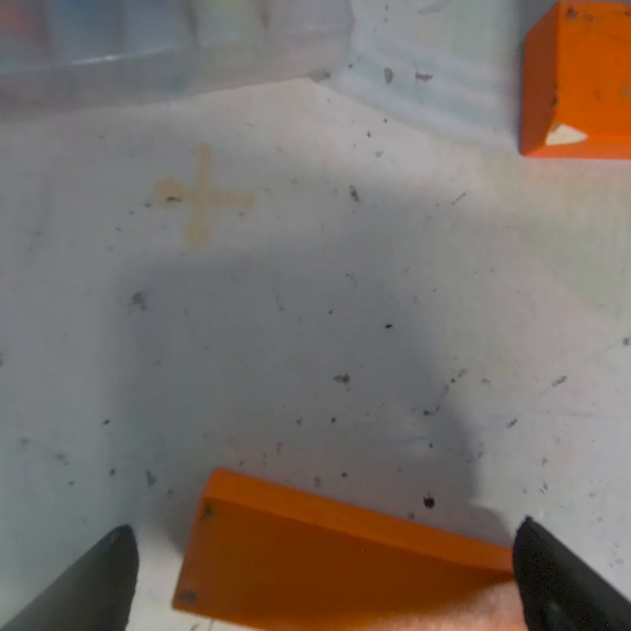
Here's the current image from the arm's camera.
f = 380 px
Gripper needs to face the orange block at 296,561. What's the shift across and up/down? Reply in plain English.
You'd go 0.6 centimetres left and 0.1 centimetres down.
How much distance separates the camera from the orange block at 296,561? Reply in plain English.
The camera is 9.0 centimetres from the orange block at 296,561.
